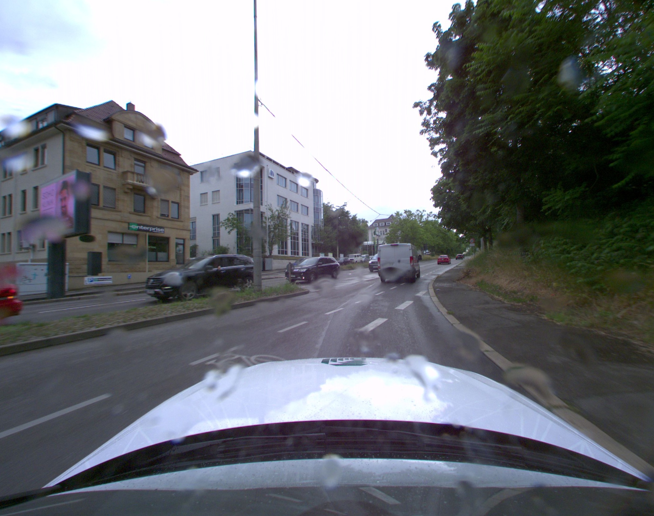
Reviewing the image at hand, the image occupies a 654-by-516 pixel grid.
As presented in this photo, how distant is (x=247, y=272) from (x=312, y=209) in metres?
41.5

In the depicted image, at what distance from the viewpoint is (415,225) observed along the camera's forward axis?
5495 cm

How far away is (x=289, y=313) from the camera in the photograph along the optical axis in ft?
25.4

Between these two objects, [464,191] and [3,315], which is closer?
[3,315]

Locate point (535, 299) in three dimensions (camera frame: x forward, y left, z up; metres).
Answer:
(7.22, -5.73, -1.13)

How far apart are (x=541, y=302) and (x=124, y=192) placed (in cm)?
2948

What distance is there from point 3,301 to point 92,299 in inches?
249

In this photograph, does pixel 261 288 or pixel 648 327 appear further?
pixel 261 288

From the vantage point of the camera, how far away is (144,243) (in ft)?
83.7

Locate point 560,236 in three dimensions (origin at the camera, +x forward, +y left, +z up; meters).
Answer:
(7.57, -6.81, 0.64)

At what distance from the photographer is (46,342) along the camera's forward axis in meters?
5.19

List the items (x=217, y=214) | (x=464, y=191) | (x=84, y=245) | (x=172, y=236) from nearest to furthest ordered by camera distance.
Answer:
(x=464, y=191)
(x=84, y=245)
(x=172, y=236)
(x=217, y=214)

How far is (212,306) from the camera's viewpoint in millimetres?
8202

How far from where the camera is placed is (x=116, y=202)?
77.8 feet

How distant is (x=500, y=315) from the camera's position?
621 cm

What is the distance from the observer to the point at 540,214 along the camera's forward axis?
1402 cm

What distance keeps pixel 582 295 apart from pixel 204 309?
9247mm

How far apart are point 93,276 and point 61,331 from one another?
56.5 feet

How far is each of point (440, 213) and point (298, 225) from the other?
89.6 feet

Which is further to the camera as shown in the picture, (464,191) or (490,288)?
(464,191)

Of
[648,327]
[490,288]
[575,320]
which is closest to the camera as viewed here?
[648,327]

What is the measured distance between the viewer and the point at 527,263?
8565 millimetres

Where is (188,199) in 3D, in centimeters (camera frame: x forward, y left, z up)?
(2975, 1470, 621)
